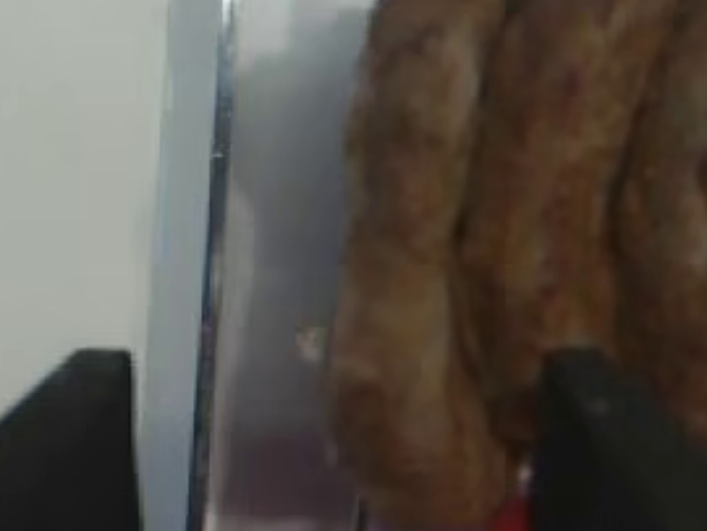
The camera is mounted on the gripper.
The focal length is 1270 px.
Of point (106,466) and point (278,184), the one in front from the camera's view is point (106,466).
Measured from the camera, point (250,312) is 23.2 centimetres away.
Comparing point (32,61) and point (624,289), the smaller distance from the camera belongs to point (624,289).
Measured from the camera, point (394,66) is 15.4 centimetres away.
The range from the camera to point (572,474) is 10.7 centimetres.
Point (572,474) and point (394,66) are 6.4 centimetres apart.
